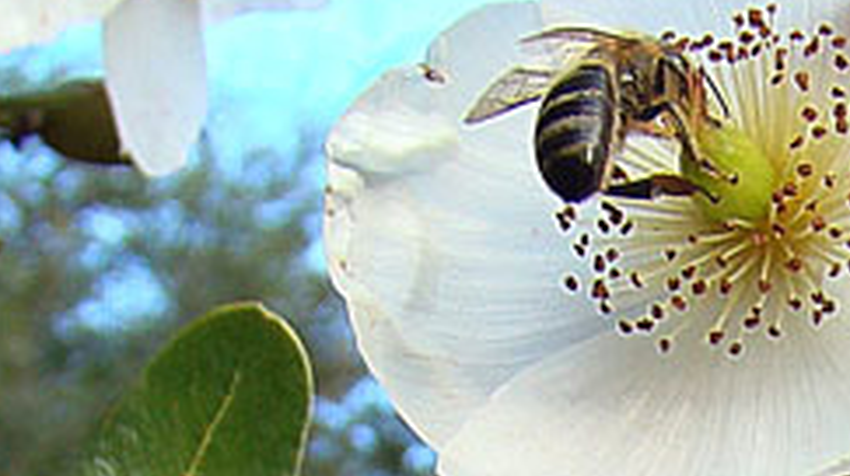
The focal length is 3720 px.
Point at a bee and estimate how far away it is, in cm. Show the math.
Location: (603, 106)
Edges: (463, 117), (711, 106)
Size in pixels = sqrt((711 - 463)**2 + (117 - 106)**2) = 248 px
Real size ~ 1.5 cm
Depth = focal length * real size / size in pixels = 3720 * 1.5 / 248 = 22.5 cm
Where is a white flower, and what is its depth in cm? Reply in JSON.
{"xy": [806, 124], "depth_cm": 23.9}
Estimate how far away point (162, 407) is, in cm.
28.3
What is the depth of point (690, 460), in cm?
22.9
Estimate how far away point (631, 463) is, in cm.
23.0
